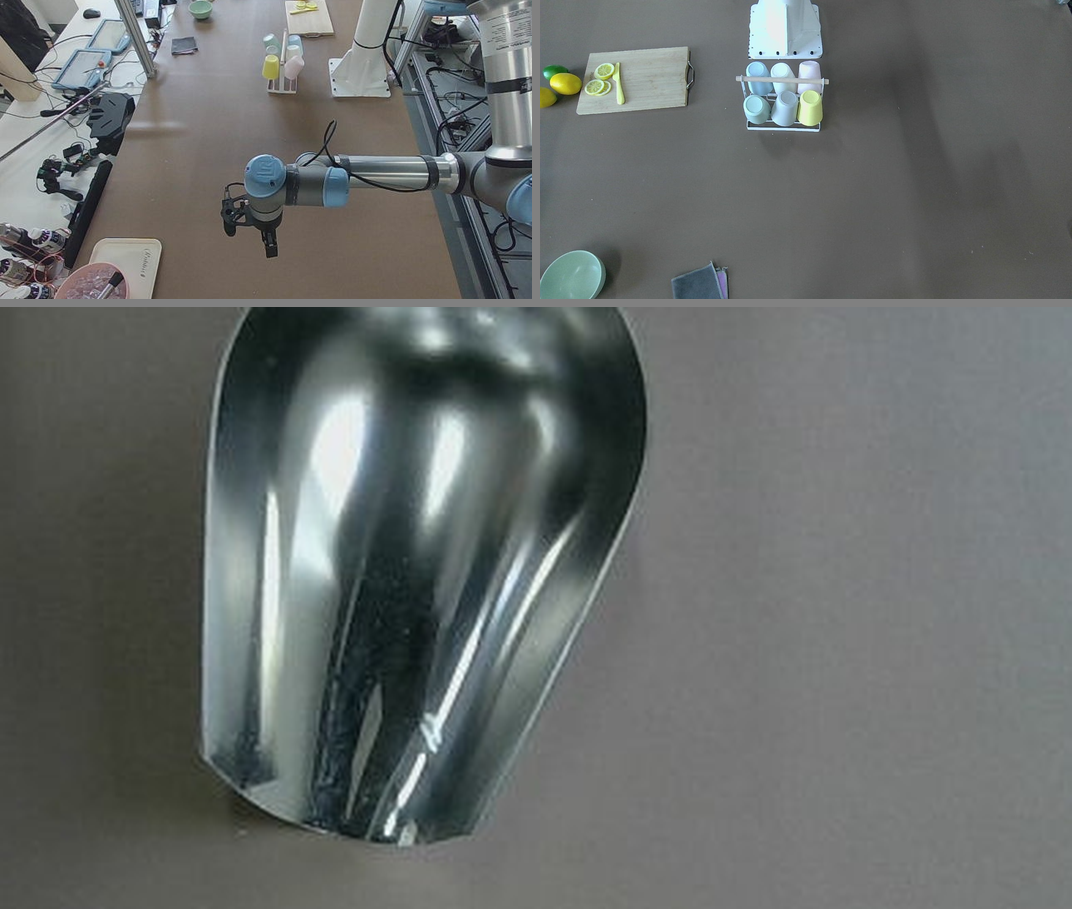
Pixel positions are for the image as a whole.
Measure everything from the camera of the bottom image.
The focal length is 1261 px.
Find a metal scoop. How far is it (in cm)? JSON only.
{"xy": [426, 605], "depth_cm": 29.5}
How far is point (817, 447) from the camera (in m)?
0.318
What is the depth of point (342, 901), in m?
0.315
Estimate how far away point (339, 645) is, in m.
0.294
